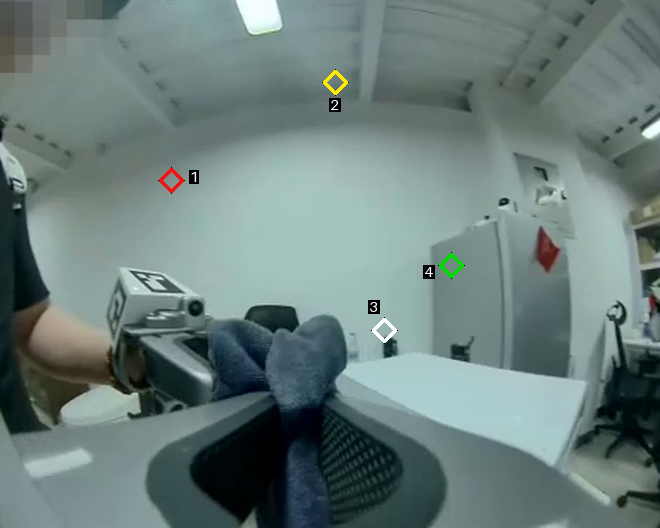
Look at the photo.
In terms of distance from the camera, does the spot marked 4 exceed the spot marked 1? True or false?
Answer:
false
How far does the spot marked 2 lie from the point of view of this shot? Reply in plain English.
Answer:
About 5.2ft.
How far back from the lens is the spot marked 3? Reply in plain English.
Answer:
Close to 4.3ft.
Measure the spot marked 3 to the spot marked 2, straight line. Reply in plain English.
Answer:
Somewhere around 6.3ft.
